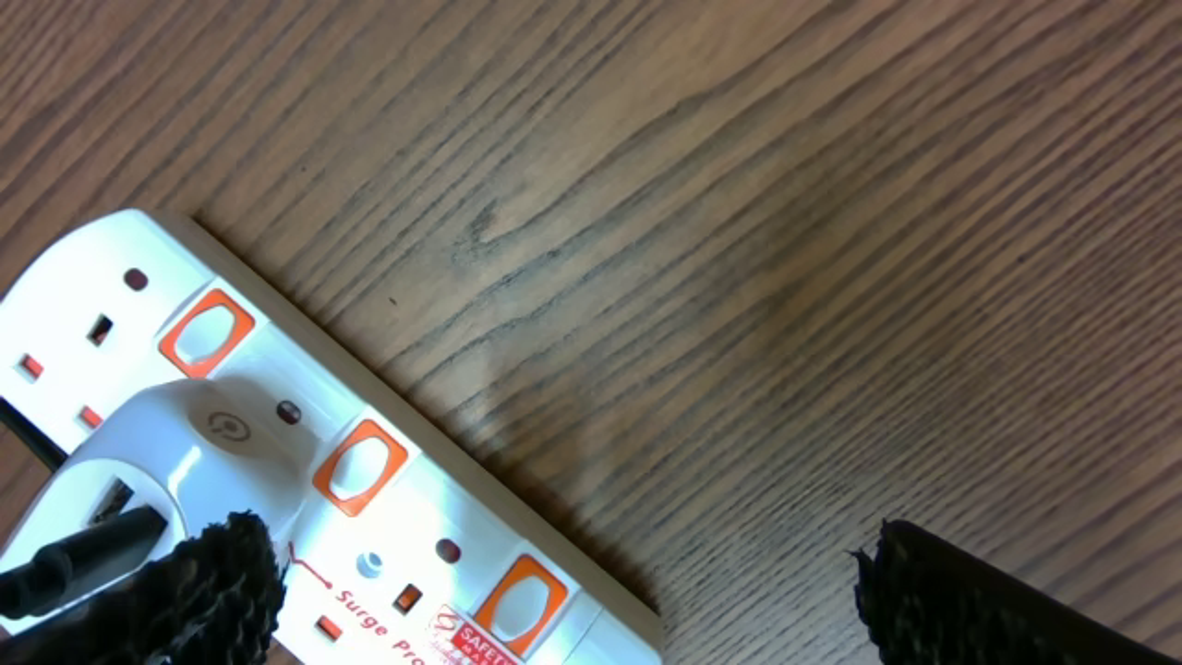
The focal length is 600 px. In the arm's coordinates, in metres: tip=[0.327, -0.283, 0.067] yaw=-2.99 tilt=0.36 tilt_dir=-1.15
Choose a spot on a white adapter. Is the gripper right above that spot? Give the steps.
White adapter: at (128, 453)
Spot straight below the gripper: (614, 432)
Gap right in the picture: about -0.097 m
Gap up in the picture: about 0.007 m, ignoring height (the point only appears below the landing spot because of the viewpoint)
Picture right, in the arm's axes = (cos(yaw), sin(yaw)) = (cos(-2.99), sin(-2.99)) = (-0.989, -0.151)
Picture up, in the arm's axes = (-sin(yaw), cos(yaw)) = (0.151, -0.989)
Move = gap right * picture right + gap up * picture up = -0.097 * (-0.989, -0.151) + 0.007 * (0.151, -0.989) = (0.097, 0.008) m
New position = tip + move = (0.327, -0.283) + (0.097, 0.008) = (0.424, -0.275) m
Distance to move = sqrt(0.097^2 + 0.008^2) = 0.097 m
Lined up (within 0.02 m)? 0.097 >= 0.02, so no
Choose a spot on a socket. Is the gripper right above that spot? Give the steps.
Socket: at (277, 460)
Spot straight below the gripper: (614, 432)
Gap right in the picture: about -0.075 m
Gap up in the picture: about 0.001 m
Picture right, in the arm's axes = (cos(yaw), sin(yaw)) = (cos(-2.99), sin(-2.99)) = (-0.989, -0.151)
Picture up, in the arm's axes = (-sin(yaw), cos(yaw)) = (0.151, -0.989)
Move = gap right * picture right + gap up * picture up = -0.075 * (-0.989, -0.151) + 0.001 * (0.151, -0.989) = (0.074, 0.010) m
New position = tip + move = (0.327, -0.283) + (0.074, 0.010) = (0.401, -0.273) m
Distance to move = sqrt(0.074^2 + 0.010^2) = 0.075 m
Lined up (within 0.02 m)? 0.075 >= 0.02, so no
